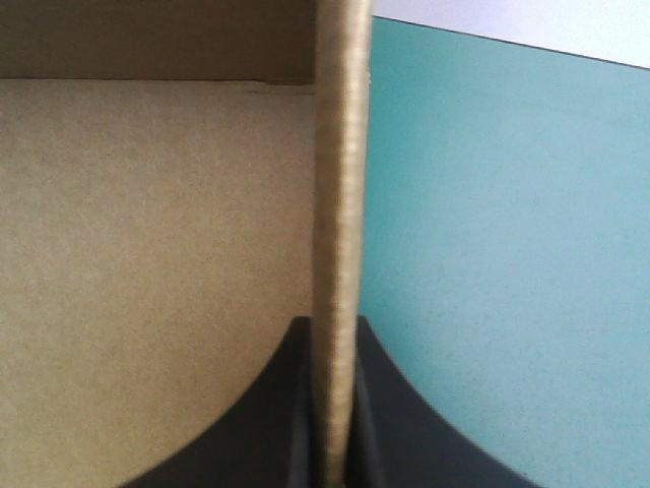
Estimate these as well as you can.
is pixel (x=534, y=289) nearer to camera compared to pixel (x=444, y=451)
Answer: no
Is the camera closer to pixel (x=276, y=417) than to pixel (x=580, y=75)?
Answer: yes
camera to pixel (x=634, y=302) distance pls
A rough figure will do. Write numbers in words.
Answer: thirty-three centimetres
